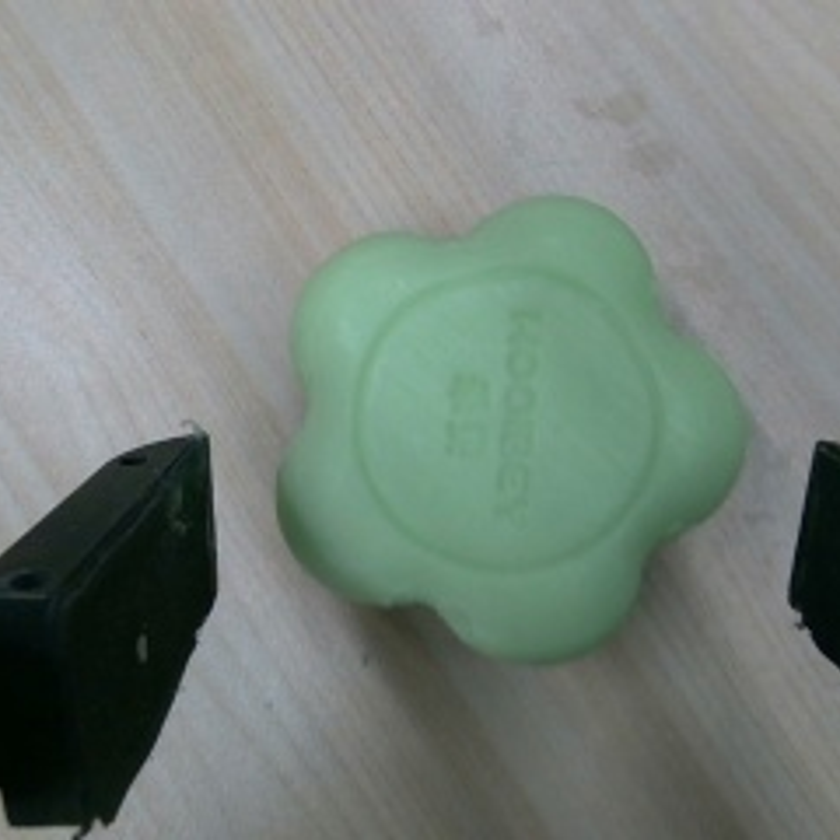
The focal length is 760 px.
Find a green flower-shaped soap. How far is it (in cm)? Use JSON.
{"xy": [519, 442], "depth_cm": 9.7}
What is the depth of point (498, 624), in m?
0.097
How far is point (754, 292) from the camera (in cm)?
13.2
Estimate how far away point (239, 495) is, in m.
0.132
